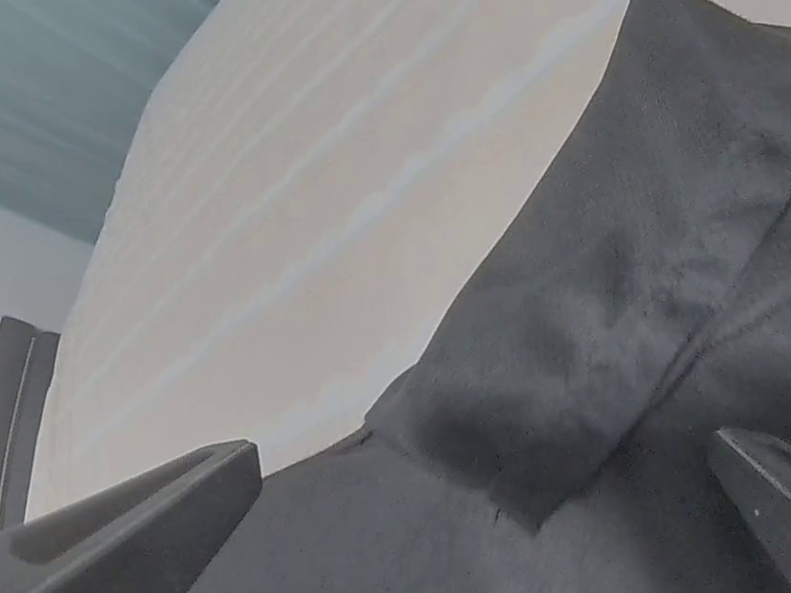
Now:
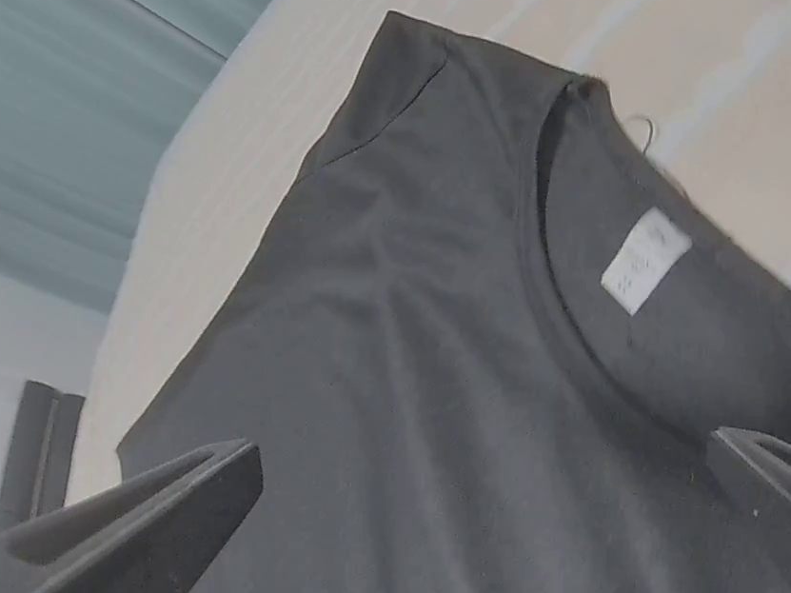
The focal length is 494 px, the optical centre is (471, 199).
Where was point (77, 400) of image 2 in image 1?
[53, 338]
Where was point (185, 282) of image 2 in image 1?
[162, 286]
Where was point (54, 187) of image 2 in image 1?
[40, 108]
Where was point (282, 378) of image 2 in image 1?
out of view
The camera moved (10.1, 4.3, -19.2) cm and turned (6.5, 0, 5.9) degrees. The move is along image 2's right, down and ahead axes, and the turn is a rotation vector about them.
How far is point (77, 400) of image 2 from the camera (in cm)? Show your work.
In image 1: (53, 338)
Lens distortion: too large to triangulate
Estimated depth ≈ 183.0 cm
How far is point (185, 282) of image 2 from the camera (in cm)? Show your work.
In image 1: (162, 286)
Lens distortion: too large to triangulate
Estimated depth ≈ 56.9 cm
